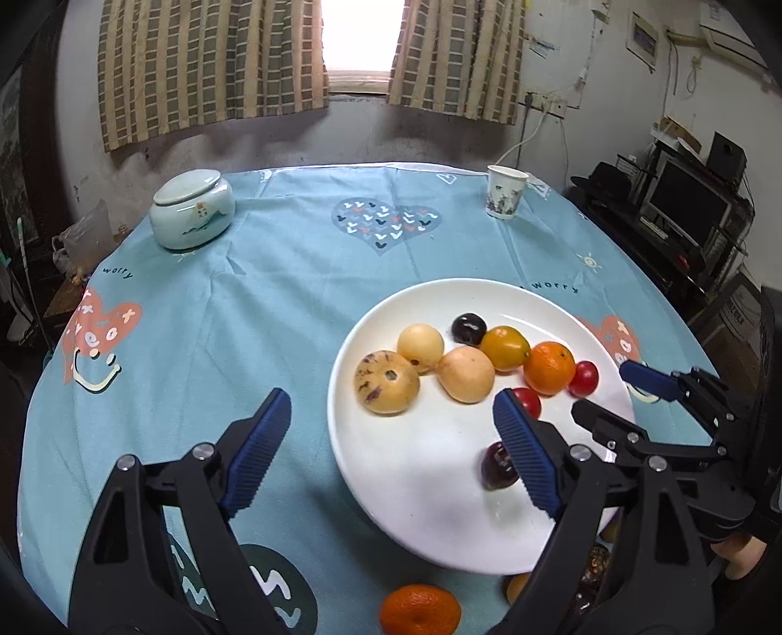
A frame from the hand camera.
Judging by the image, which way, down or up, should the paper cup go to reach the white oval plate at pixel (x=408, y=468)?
Down
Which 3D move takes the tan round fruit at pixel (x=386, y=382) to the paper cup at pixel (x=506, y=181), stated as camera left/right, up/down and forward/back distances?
Right 19.1cm, then up 25.8cm, then forward 23.6cm
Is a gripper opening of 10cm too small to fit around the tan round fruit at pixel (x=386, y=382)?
No
